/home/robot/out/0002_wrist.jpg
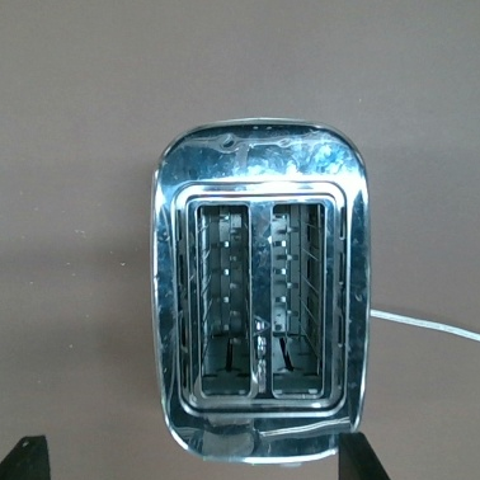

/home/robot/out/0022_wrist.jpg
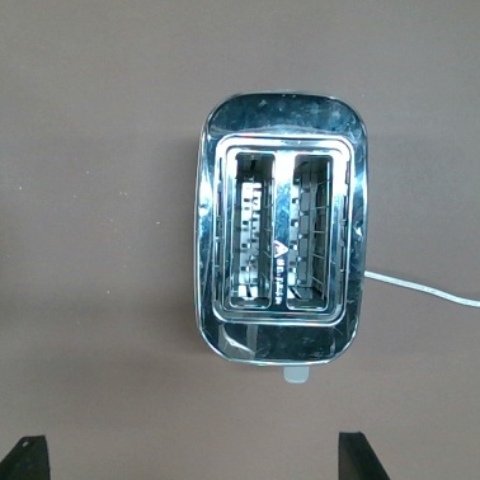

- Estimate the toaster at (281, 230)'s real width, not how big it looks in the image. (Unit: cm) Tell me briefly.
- The real width of the toaster at (281, 230) is roughly 15.4 cm.
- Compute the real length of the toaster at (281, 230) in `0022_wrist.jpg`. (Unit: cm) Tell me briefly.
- The true length of the toaster at (281, 230) in `0022_wrist.jpg`, not its pixel size, is 24.3 cm.
